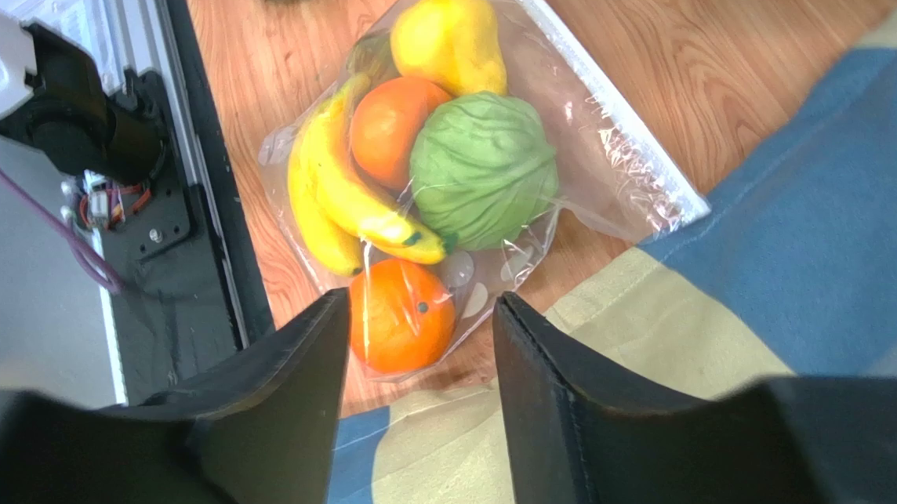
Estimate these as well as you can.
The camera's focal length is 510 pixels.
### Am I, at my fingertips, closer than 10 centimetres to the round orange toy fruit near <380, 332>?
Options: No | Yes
No

